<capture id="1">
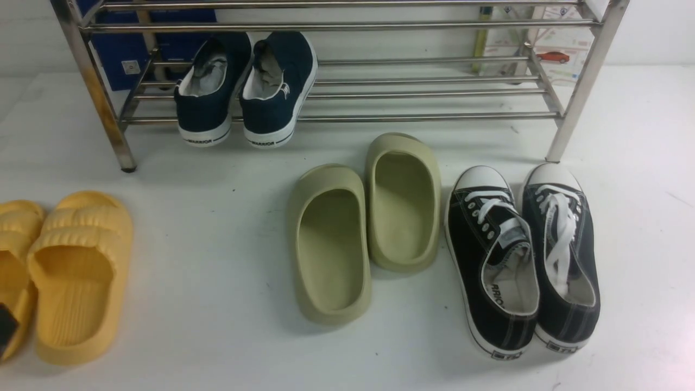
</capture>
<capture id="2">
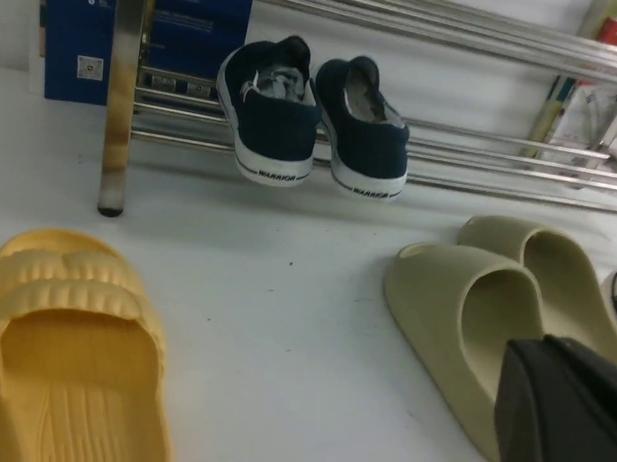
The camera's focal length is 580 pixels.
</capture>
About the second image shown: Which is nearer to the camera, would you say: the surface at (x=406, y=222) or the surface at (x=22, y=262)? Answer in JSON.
{"value": "surface at (x=22, y=262)"}
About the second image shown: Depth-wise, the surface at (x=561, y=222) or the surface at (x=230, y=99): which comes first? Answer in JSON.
{"value": "surface at (x=230, y=99)"}
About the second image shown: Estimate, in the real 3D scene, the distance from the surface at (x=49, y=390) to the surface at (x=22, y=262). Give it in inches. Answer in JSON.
{"value_in": 3.3}
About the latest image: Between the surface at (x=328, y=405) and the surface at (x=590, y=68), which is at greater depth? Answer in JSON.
{"value": "surface at (x=590, y=68)"}
